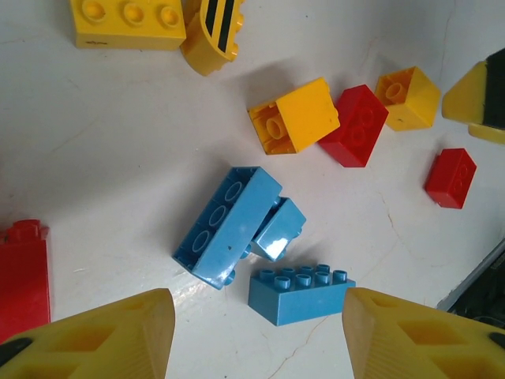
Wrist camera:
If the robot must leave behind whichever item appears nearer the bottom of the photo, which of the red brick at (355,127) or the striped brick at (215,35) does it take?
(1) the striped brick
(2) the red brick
1
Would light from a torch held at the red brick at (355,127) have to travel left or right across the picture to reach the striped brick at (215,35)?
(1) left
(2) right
1
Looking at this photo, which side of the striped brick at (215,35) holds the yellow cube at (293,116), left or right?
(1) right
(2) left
1
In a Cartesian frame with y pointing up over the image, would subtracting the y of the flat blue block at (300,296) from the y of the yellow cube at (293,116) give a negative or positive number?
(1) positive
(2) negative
1
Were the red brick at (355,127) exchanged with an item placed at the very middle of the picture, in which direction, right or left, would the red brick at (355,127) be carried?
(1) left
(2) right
1
